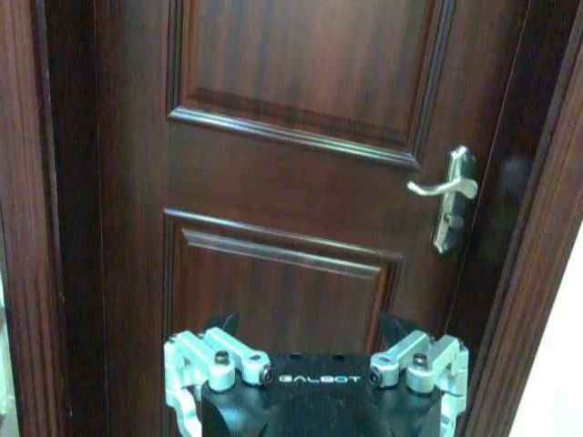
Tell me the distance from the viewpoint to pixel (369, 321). 60.2 centimetres
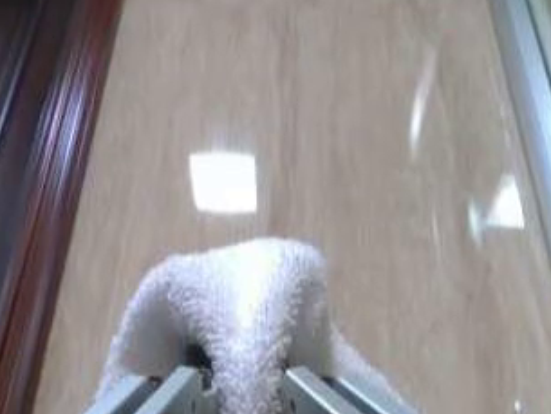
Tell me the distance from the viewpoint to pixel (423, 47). 77.0 centimetres
